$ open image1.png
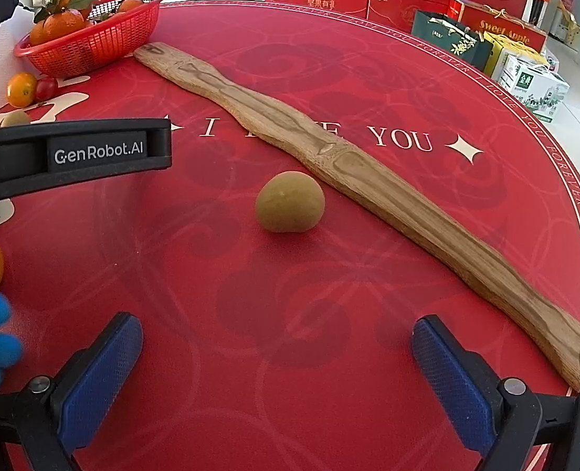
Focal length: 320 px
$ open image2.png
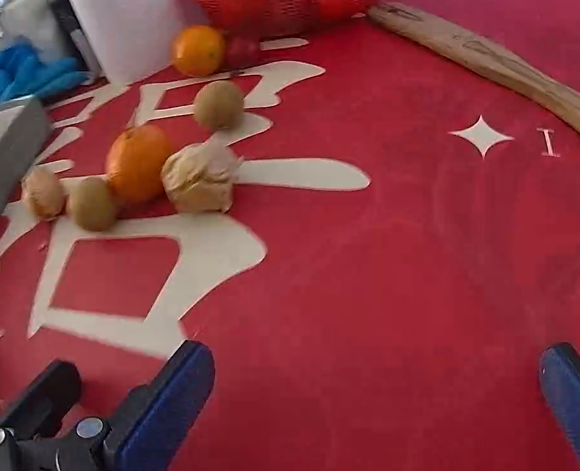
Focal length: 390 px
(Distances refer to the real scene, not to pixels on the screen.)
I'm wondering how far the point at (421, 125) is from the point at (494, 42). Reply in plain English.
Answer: About 99 mm apart.
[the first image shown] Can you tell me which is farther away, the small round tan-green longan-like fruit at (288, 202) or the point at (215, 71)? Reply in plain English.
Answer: The point at (215, 71) is more distant.
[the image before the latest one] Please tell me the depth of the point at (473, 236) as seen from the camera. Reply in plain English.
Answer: Roughly 131 mm from the viewpoint.
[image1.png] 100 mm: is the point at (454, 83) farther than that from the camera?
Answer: Yes
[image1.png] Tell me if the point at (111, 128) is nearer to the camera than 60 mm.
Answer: No
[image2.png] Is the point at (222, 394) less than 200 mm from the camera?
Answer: Yes
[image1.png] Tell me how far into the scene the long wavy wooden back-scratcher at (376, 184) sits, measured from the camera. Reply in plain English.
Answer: The depth is 145 mm.
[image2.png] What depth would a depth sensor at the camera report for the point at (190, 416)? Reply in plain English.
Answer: Maybe 99 mm.
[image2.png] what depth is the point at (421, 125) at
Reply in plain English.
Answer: 166 mm, roughly.
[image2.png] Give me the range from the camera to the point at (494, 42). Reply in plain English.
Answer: Roughly 197 mm.
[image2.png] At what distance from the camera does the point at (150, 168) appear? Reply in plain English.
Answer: The camera is 163 mm from the point at (150, 168).
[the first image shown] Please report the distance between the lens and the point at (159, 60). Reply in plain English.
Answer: The camera is 219 mm from the point at (159, 60).
